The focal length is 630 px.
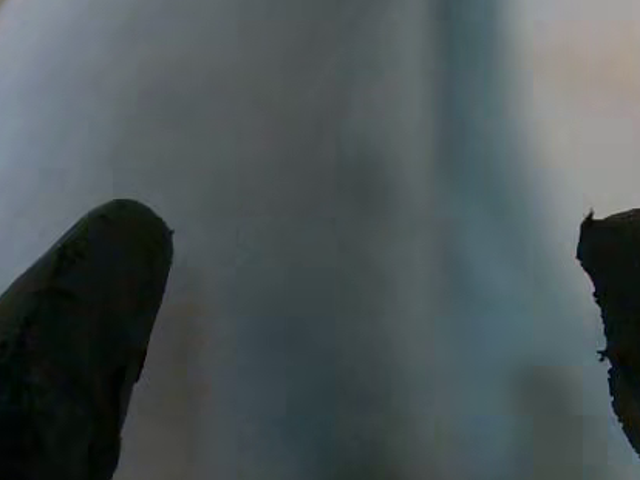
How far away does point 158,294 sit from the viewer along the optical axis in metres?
0.100

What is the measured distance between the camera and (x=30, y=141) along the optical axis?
0.155 meters

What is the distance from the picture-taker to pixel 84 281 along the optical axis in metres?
0.078

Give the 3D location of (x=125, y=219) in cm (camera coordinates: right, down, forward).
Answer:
(-2.9, -0.3, 9.5)

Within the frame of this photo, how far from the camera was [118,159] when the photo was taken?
0.496ft

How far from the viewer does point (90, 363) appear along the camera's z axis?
7.6 centimetres

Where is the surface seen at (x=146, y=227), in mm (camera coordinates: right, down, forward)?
(-27, -2, 98)

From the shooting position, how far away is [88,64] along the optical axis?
0.165 meters

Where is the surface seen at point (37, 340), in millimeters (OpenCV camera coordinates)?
(-30, 10, 68)

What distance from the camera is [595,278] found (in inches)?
3.85

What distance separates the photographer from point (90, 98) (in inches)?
6.28

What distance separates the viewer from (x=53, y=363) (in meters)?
0.069
